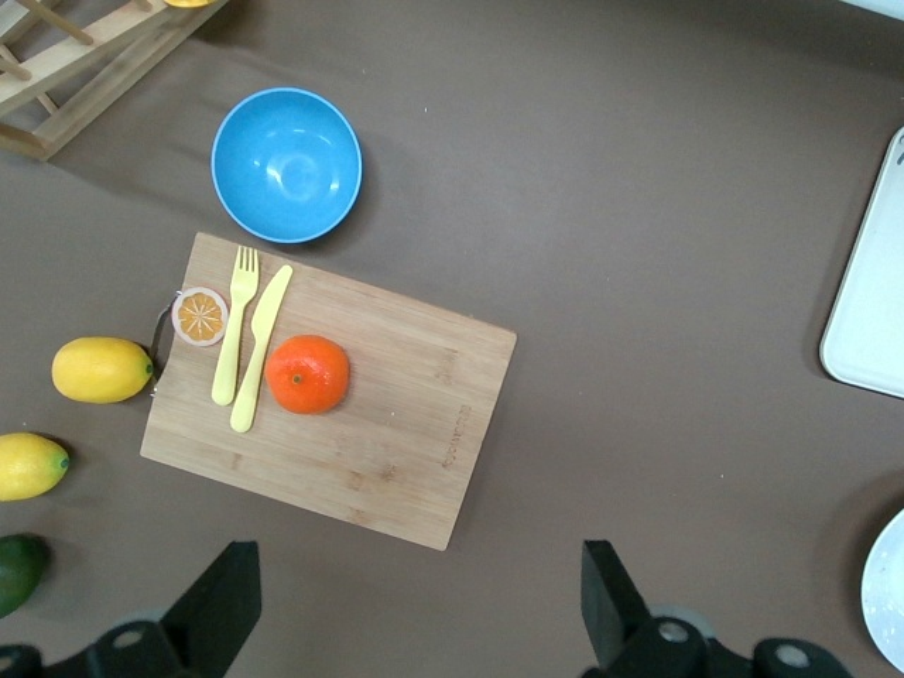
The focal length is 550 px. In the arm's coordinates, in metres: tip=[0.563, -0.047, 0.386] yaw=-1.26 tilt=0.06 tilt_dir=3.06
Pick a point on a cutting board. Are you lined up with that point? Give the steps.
Cutting board: at (384, 462)
Going straight down, the gripper lands at: (455, 351)
Error right in the picture ~ -0.074 m
Error up in the picture ~ -0.114 m
Picture right, in the arm's axes = (cos(yaw), sin(yaw)) = (cos(-1.26), sin(-1.26)) = (0.306, -0.952)
Picture up, in the arm's axes = (-sin(yaw), cos(yaw)) = (0.952, 0.306)
Move = error right * picture right + error up * picture up = -0.074 * (0.306, -0.952) + (-0.114) * (0.952, 0.306) = (-0.131, 0.036) m
Goal = tip + move = (0.563, -0.047) + (-0.131, 0.036) = (0.432, -0.011) m
Distance to move = sqrt((-0.131)**2 + 0.036**2) = 0.136 m
Lined up (within 0.02 m)? 0.136 >= 0.02, so no
